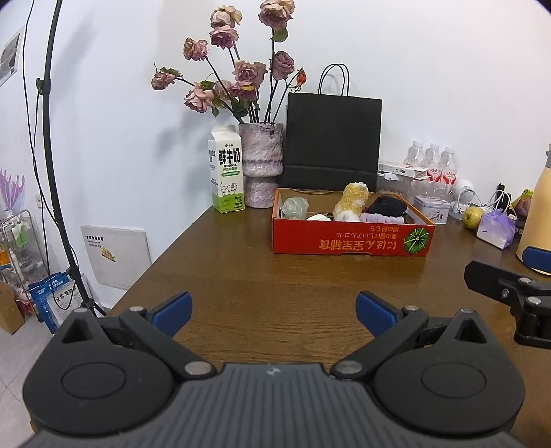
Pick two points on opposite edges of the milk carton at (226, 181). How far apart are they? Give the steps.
Physical size ≈ 23.7 cm
Opposite edges: (223, 126), (228, 212)
Apparent size = √((228 - 223)² + (212 - 126)²) = 86 px
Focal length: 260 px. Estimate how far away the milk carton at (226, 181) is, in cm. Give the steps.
Distance = focal length × physical size / apparent size = 260 × 23.7 / 86 = 71.7 cm
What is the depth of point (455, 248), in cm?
50.3
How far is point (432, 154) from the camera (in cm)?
67.9
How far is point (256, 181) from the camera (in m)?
0.708
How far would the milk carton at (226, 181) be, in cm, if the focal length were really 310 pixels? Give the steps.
Distance = focal length × physical size / apparent size = 310 × 23.7 / 86 = 85.4 cm
